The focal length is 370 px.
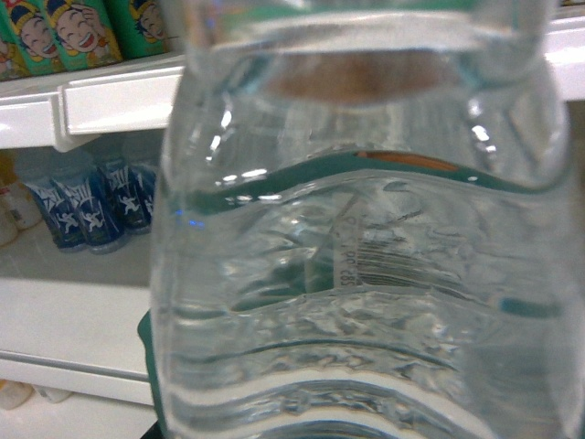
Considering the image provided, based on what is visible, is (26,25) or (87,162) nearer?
(26,25)

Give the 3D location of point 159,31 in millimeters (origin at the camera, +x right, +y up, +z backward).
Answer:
(-197, 278, -509)

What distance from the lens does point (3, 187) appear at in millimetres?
719

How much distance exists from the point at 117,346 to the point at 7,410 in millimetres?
544

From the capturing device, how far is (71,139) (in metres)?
0.262

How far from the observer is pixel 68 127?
0.256 metres

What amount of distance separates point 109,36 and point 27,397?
749 millimetres

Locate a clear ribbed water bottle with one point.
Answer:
[366, 239]

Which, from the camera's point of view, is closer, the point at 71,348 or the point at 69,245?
the point at 71,348

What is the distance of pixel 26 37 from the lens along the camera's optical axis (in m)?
0.435

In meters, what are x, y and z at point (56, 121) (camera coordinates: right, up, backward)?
(-0.172, 0.076, -0.256)

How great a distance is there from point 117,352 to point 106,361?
15 mm

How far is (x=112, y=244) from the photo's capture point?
2.094ft

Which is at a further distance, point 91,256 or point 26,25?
point 91,256

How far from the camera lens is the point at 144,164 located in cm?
58.8

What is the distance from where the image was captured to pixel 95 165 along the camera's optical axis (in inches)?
23.44

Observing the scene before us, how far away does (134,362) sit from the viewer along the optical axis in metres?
0.416

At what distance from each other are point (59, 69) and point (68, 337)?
0.341 meters
